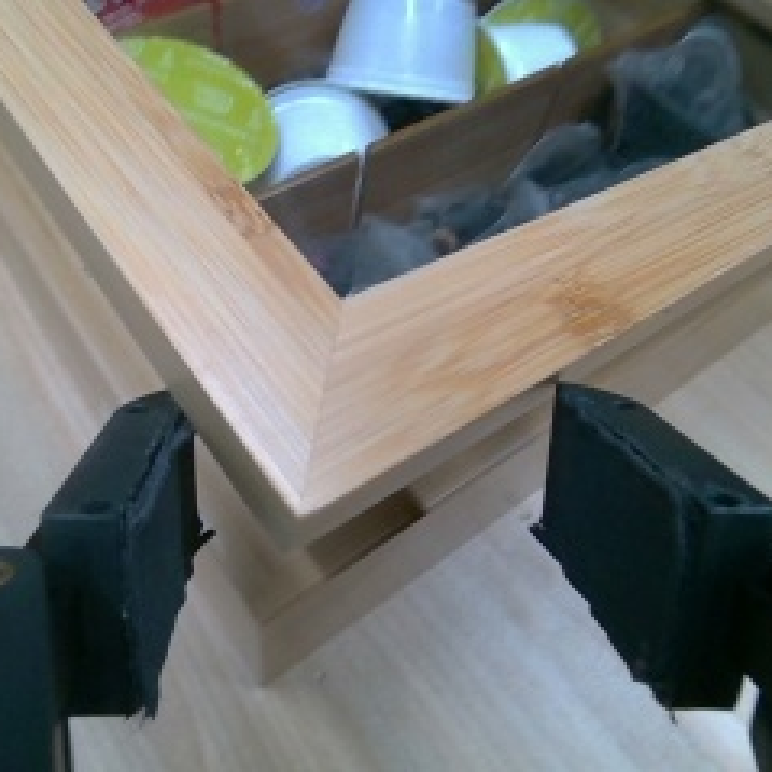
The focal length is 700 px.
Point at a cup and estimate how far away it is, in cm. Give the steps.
Pixel: (405, 37)
Edge pixels: (337, 50), (473, 50)
Apparent size = 473 - 337 = 136 px
Actual size ≈ 4.0 cm
Depth = focal length × actual size / apparent size = 700 × 4.0 / 136 = 20.6 cm
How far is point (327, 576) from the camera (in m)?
0.105
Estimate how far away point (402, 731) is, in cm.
17.2
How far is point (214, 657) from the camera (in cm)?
17.8
